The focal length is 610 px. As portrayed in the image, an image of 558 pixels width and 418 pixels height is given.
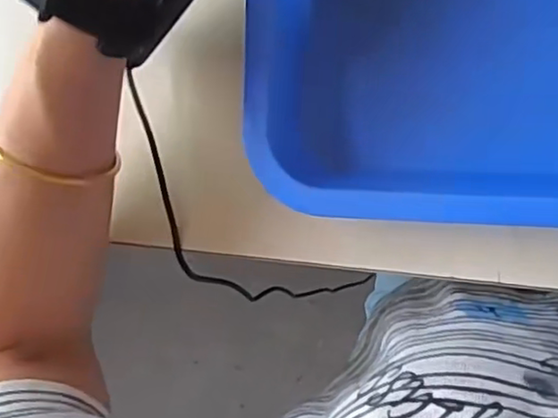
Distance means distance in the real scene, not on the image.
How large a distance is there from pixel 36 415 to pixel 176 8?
0.201m

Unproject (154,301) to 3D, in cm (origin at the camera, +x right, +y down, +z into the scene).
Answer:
(-21.5, 16.0, 120.9)

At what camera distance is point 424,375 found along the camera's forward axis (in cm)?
25.6

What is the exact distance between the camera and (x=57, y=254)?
34.0cm

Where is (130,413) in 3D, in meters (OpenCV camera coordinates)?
(-0.249, 0.352, 1.206)

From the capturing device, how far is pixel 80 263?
355 millimetres

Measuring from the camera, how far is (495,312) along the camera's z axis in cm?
31.6

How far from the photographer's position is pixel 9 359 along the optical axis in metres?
0.328

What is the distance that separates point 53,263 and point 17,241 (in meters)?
0.024

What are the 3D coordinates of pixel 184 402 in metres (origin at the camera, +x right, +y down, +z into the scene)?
(-0.165, 0.358, 1.271)

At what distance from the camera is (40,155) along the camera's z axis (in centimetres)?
30.8

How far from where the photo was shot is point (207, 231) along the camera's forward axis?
1.263ft

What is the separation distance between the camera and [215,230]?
387mm

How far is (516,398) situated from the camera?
0.233 meters
